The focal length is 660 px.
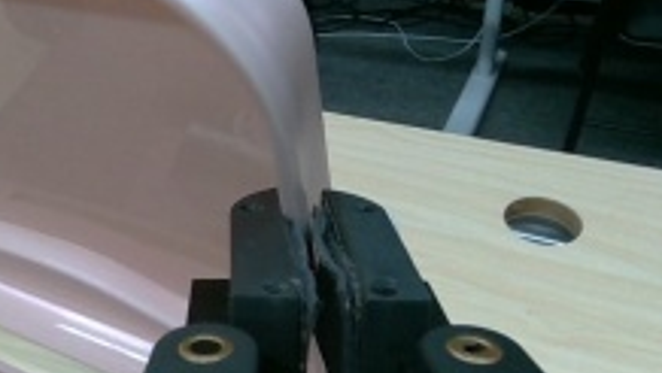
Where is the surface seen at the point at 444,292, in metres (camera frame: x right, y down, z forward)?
(0.068, 0.065, 0.413)

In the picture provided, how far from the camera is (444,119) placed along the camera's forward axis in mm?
1649

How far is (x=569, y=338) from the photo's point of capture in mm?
387

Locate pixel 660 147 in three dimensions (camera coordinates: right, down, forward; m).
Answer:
(0.719, -0.086, 1.562)

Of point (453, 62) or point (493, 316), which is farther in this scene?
point (453, 62)

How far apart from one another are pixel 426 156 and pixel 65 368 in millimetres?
306

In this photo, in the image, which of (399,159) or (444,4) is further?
(444,4)

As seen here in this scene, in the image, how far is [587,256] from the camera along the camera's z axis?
439 mm

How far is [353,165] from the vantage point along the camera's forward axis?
0.515 meters

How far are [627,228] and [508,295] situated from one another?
105 millimetres

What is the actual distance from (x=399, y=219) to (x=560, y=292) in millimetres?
112

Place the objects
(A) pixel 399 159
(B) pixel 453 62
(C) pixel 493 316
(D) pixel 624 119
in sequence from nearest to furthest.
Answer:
(C) pixel 493 316, (A) pixel 399 159, (D) pixel 624 119, (B) pixel 453 62

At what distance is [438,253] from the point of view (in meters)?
0.440

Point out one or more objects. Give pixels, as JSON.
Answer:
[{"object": "lid", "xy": [59, 98]}]

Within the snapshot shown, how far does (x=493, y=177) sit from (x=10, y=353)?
35.1cm

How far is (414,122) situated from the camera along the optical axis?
1645 millimetres

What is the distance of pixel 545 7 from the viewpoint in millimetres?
1791

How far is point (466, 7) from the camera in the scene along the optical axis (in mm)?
2062
